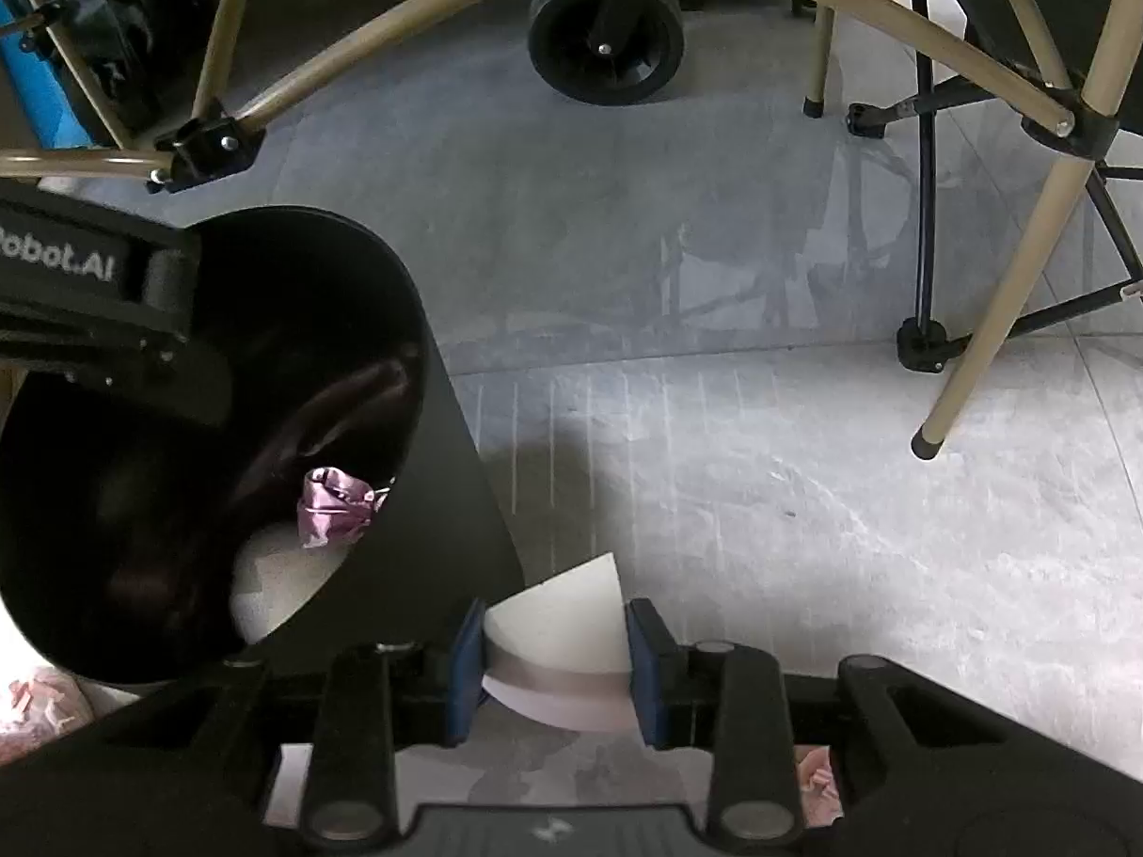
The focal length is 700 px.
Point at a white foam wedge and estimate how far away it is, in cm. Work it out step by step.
Pixel: (563, 619)
Edges: (547, 580), (561, 728)
Size in pixels = √((561 - 547)² + (728 - 580)²) = 149 px
Actual size ≈ 2.9 cm
Distance = focal length × actual size / size in pixels = 700 × 2.9 / 149 = 13.6 cm
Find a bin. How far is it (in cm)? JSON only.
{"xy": [450, 524], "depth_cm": 26.8}
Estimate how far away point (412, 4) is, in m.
0.22
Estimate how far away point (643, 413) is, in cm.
53.1
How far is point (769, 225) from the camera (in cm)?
60.9
